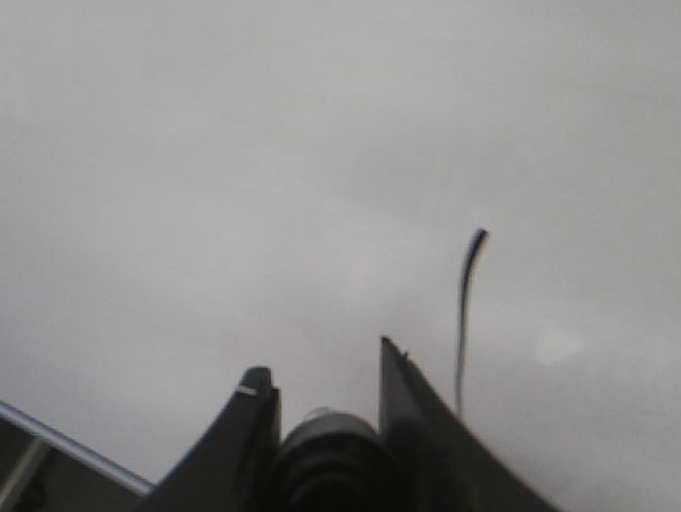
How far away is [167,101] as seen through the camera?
0.901ft

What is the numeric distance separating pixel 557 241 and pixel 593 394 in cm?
6.3

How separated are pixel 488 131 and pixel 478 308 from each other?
7.1 centimetres

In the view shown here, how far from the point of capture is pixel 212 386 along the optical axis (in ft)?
1.173

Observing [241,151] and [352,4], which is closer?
[352,4]

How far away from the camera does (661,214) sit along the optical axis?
0.204m

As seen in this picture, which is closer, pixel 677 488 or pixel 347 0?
pixel 347 0

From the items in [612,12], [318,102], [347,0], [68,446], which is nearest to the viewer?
[612,12]

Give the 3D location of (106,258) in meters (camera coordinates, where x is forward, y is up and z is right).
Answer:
(0.348, -0.001, -0.126)

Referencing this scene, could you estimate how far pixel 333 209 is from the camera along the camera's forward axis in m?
0.261

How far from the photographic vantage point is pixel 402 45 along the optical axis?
21.6 centimetres

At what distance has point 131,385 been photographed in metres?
0.395

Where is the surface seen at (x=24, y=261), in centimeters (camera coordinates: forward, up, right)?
(38.7, -0.3, -18.9)

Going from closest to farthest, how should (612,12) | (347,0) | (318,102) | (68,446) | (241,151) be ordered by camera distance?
(612,12)
(347,0)
(318,102)
(241,151)
(68,446)

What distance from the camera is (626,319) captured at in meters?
0.226

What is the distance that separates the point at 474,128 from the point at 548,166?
1.05 inches

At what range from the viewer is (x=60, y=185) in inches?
13.27

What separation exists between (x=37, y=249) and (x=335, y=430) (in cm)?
33.5

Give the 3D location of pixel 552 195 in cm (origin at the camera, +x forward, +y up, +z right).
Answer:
(21.7, 2.0, 7.0)

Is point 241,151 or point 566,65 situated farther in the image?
point 241,151

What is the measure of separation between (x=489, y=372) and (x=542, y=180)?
0.281 ft

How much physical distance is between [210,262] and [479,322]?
0.130 meters

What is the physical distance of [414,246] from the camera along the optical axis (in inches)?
9.91
